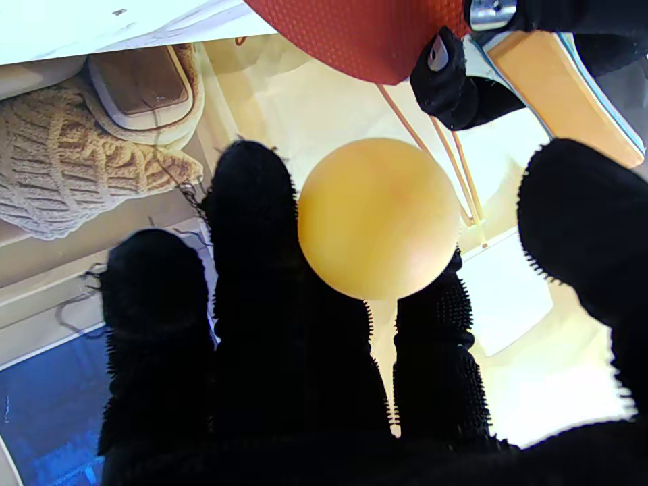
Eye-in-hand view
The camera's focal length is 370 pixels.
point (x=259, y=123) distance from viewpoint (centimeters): 50.9
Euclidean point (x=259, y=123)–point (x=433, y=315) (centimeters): 45.1
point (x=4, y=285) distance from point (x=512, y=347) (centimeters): 68.4
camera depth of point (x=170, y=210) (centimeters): 45.4
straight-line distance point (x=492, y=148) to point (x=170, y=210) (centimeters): 55.1
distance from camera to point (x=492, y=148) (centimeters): 66.0
